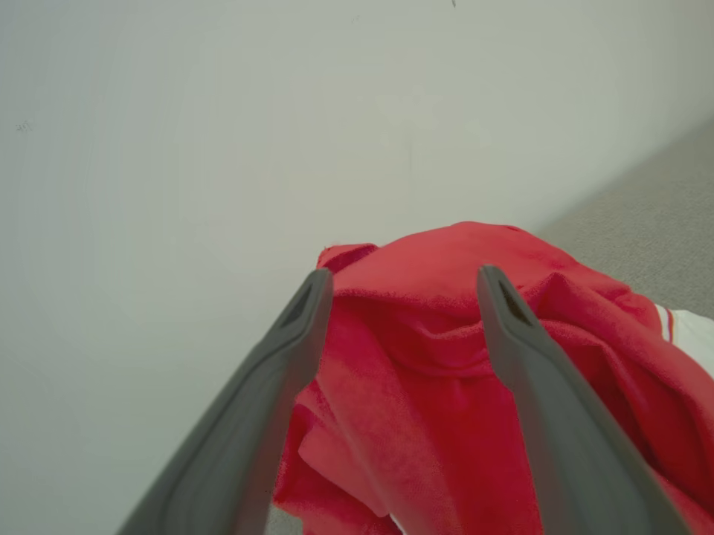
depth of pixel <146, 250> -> around 11.2 inches
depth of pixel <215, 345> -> around 14.0 inches
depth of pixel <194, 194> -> around 11.1 inches
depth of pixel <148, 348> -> around 13.0 inches
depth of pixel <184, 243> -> around 11.5 inches
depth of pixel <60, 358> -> around 12.1 inches
